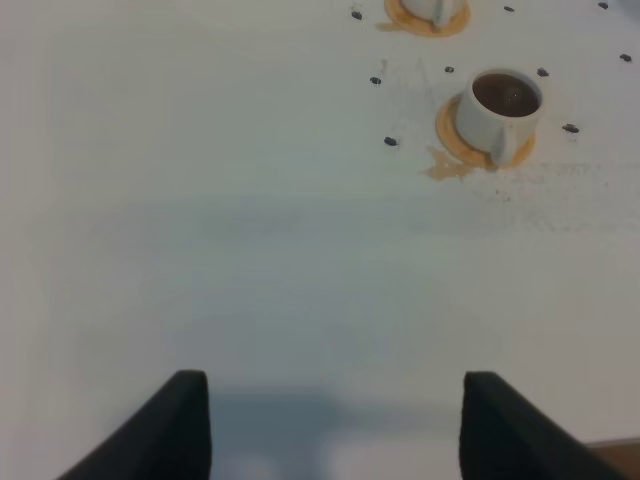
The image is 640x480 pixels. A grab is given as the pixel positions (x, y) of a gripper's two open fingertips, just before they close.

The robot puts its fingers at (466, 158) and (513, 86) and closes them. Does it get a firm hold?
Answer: Yes

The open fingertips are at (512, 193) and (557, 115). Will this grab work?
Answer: No

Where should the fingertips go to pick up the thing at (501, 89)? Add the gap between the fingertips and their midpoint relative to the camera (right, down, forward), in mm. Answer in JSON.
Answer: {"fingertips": [[444, 102], [546, 140]], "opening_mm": 78, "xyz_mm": [124, -90, 447]}

